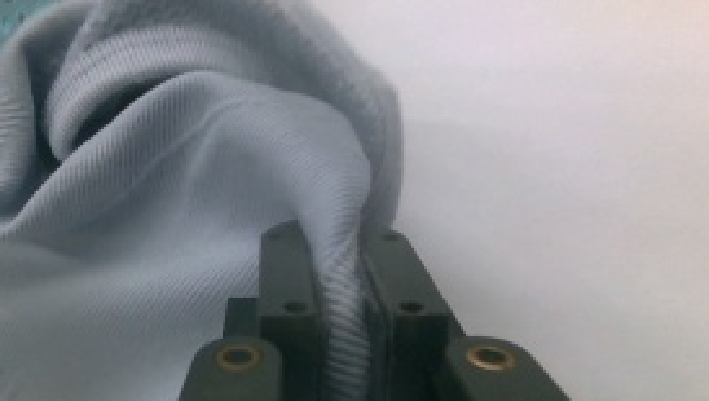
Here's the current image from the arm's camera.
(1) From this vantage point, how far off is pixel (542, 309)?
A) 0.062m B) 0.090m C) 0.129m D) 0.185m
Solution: D
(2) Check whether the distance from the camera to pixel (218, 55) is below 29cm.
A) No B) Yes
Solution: B
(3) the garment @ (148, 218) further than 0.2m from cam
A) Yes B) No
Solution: B
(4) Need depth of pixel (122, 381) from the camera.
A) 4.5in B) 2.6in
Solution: A
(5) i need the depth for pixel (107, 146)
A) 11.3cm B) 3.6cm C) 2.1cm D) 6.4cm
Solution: A
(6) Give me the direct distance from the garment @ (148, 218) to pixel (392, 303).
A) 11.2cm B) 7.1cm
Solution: B
